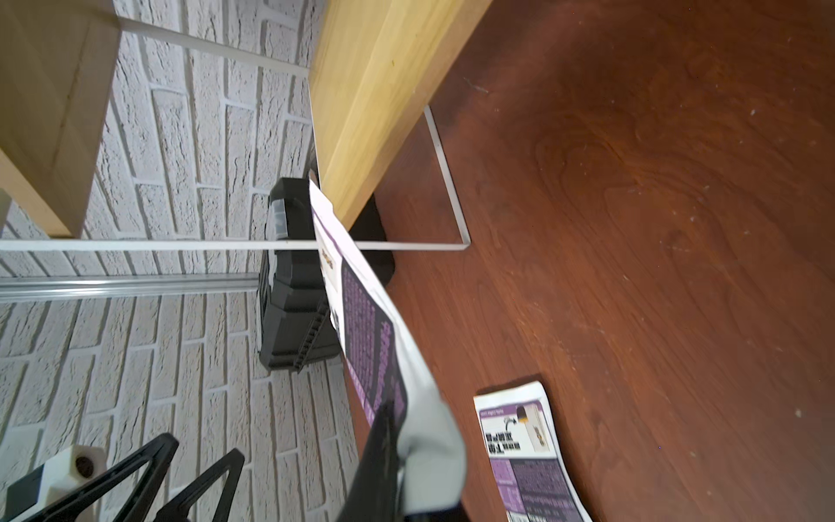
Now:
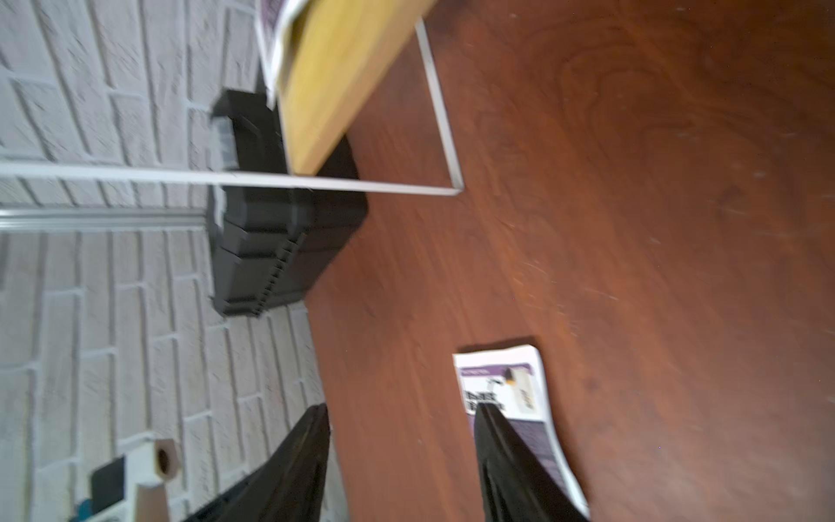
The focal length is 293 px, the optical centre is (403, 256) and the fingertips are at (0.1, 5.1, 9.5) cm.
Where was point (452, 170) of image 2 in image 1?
[461, 229]
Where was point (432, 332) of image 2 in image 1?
[454, 376]
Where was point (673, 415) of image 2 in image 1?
[670, 442]
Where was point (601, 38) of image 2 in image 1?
[560, 123]
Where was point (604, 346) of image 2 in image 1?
[601, 378]
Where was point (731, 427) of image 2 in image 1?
[721, 450]
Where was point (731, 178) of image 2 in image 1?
[673, 222]
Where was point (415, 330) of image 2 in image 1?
[439, 376]
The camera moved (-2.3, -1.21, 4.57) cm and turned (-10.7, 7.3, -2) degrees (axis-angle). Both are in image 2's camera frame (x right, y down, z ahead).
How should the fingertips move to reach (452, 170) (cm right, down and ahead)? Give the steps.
In image 1: (461, 229)
Lens distortion: small
Corrected for the turn = (461, 229) rotated by (10.7, -7.3, 2) degrees = (426, 175)
Shift in x = 426 − 452 = -26 px
Pixels from centre = 426 − 403 = 23 px
Depth = (focal length × move right − pixels from centre × move ahead) ÷ shift = (293 × (-2.3) − 23 × 4.57) ÷ (-26) = (-673.9 − 105.11) ÷ (-26) = -779.01 ÷ (-26) = 30.0 cm
Right of the camera ≈ 5.0 cm
Down from the camera ≈ -8.2 cm
Offset = (right, down, depth) − fingertips = (5.0, -8.2, 30.0) − (0.1, 5.1, 9.5) = (4.9, -13.3, 20.5) cm
Is that point where the fingertips would close? no
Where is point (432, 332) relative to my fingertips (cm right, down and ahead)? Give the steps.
In image 1: (454, 376)
Lens distortion: small
Corrected for the turn = (454, 376) rotated by (10.7, -7.3, 2) degrees = (411, 316)
Shift in x = 411 − 432 = -21 px
Pixels from centre = 411 − 403 = 8 px
Depth = (focal length × move right − pixels from centre × move ahead) ÷ shift = (293 × (-2.3) − 8 × 4.57) ÷ (-21) = (-673.9 − 36.56) ÷ (-21) = -710.46 ÷ (-21) = 33.8 cm
Right of the camera ≈ 3.5 cm
Down from the camera ≈ 8.2 cm
Offset = (right, down, depth) − fingertips = (3.5, 8.2, 33.8) − (0.1, 5.1, 9.5) = (3.4, 3.1, 24.3) cm
Is that point where the fingertips would close? no
